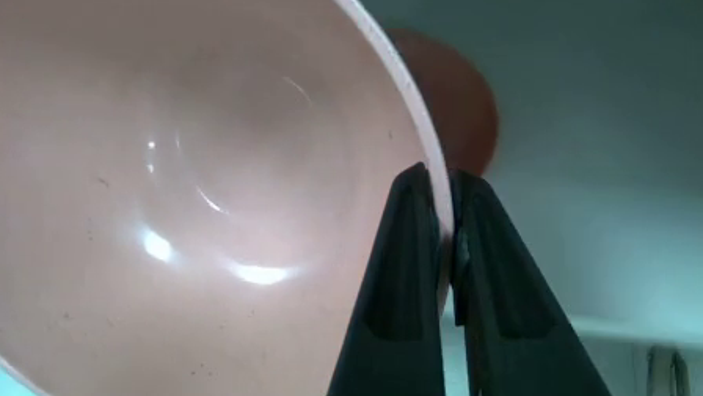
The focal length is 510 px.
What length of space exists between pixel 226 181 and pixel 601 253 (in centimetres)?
18.1

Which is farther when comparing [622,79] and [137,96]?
[622,79]

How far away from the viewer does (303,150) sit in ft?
0.544

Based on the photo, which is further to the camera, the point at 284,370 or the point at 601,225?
the point at 601,225

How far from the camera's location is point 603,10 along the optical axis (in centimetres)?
32.4

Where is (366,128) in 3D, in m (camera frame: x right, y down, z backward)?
(0.004, -0.020, -0.145)

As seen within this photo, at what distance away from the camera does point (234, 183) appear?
7.09 inches

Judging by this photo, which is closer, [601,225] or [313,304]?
[313,304]

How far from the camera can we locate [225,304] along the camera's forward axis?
17.9 cm

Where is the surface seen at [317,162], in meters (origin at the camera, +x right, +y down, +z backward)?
(-0.010, -0.011, -0.164)

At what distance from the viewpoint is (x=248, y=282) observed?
0.182 metres

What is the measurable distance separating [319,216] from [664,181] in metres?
0.195

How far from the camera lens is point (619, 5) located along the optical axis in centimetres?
32.3

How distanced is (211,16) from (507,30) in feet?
0.783

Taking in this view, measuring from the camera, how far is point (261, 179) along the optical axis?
177 mm

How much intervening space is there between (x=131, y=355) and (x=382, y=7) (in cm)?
28.3

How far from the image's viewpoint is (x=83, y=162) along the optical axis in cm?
17.6

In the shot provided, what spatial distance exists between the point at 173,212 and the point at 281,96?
59 millimetres

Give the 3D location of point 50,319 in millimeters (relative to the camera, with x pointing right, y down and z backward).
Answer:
(-92, 37, -167)

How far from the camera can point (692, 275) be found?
0.229 meters

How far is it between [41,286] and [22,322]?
12 mm
